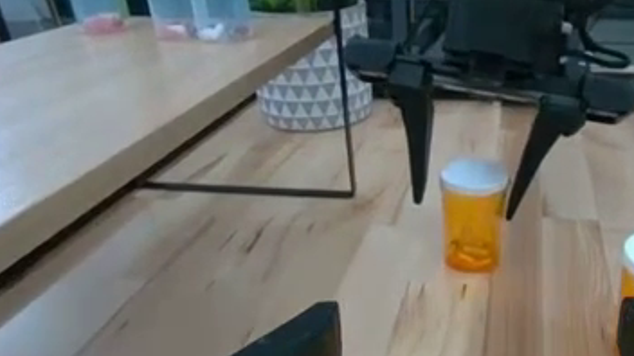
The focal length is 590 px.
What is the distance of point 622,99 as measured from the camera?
1.067 ft

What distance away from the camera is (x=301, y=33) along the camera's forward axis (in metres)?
0.40

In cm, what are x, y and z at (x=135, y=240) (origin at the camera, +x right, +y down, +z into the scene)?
(-13.5, 4.9, 47.4)

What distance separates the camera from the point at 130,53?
0.38m

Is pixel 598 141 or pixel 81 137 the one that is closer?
pixel 81 137

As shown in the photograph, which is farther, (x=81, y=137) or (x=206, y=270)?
(x=206, y=270)

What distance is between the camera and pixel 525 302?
34.1 cm

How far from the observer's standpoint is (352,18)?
63.0cm

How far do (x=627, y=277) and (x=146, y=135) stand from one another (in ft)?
0.74

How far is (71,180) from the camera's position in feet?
0.67

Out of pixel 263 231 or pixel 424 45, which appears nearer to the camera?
pixel 424 45

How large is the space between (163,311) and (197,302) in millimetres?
21

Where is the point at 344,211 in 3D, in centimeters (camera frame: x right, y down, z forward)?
(2.4, 2.8, 48.1)

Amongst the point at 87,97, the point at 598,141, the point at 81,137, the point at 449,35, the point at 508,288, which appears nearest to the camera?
the point at 81,137

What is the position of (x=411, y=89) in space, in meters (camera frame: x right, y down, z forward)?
(0.059, -0.055, 0.361)

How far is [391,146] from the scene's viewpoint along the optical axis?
60.0 centimetres

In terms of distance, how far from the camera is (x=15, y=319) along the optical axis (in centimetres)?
39.6

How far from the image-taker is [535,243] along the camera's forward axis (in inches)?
15.76

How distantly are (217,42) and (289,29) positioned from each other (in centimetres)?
5.4

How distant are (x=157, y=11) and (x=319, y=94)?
255mm

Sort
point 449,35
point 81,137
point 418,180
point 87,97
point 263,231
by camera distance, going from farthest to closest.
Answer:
point 263,231, point 418,180, point 449,35, point 87,97, point 81,137

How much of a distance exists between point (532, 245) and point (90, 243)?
0.33 meters

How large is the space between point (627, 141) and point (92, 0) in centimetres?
48.0
